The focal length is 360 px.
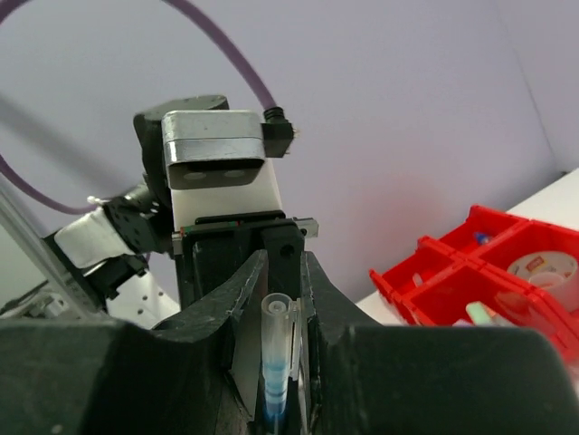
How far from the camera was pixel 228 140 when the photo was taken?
15.7cm

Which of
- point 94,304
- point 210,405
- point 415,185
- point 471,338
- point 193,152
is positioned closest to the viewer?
point 471,338

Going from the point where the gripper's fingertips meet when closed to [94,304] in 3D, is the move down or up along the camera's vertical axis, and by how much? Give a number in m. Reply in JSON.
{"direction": "down", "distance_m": 0.096}

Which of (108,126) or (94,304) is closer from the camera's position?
(94,304)

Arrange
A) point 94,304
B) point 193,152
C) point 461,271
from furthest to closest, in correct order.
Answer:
point 461,271 > point 94,304 > point 193,152

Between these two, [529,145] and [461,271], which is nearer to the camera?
[461,271]

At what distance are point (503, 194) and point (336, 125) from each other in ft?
1.413

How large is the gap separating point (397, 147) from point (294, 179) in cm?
23.0

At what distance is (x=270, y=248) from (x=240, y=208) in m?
0.029

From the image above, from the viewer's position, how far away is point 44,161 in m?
0.637

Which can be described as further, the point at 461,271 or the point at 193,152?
the point at 461,271

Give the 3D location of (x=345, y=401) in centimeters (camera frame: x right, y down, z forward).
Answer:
(0.4, 1.7, 3.2)

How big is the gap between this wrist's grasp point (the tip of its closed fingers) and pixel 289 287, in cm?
4.2

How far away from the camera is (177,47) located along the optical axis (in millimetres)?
636

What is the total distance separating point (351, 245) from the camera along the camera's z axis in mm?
775

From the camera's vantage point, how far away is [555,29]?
0.623 m

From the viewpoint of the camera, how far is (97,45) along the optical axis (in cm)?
61.3

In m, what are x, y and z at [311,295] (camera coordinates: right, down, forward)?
(0.004, 0.022, 0.096)

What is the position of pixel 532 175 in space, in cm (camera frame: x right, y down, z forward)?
(54.7, -9.2, 81.9)

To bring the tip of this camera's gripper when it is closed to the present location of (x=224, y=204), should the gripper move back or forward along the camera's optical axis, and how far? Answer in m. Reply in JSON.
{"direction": "forward", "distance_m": 0.041}

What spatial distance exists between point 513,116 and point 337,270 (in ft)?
1.702

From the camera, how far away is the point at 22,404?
2.9 cm

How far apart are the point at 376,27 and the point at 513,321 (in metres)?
0.570

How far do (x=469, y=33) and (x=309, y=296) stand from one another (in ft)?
2.706

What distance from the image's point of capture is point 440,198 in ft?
2.592

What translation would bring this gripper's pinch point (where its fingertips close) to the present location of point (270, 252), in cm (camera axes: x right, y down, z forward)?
(-0.8, 0.0, 3.1)

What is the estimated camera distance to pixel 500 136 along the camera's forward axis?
0.786m
